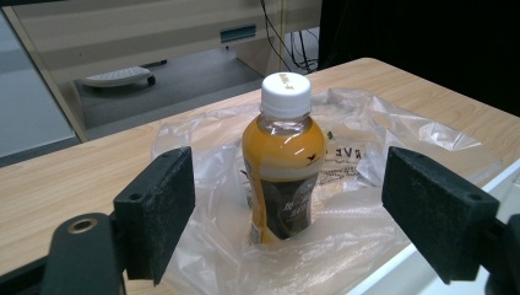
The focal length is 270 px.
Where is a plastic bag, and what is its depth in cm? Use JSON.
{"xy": [318, 262], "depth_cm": 15.5}
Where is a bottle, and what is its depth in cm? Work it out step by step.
Position in the image: (283, 144)
Edge pixels: (244, 160), (324, 153)
Size in pixels = √((324 - 244)² + (160 - 153)²) = 80 px
True size ≈ 5.3 cm
Distance = focal length · true size / size in pixels = 270 · 5.3 / 80 = 17.9 cm
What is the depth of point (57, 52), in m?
1.09
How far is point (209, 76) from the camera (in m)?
1.89
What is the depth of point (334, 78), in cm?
53.2
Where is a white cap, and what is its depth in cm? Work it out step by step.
Position in the image: (286, 86)
Edge pixels: (261, 95), (309, 95)
Size in pixels = 309 - 261 = 48 px
True size ≈ 2.8 cm
Distance = focal length · true size / size in pixels = 270 · 2.8 / 48 = 15.8 cm
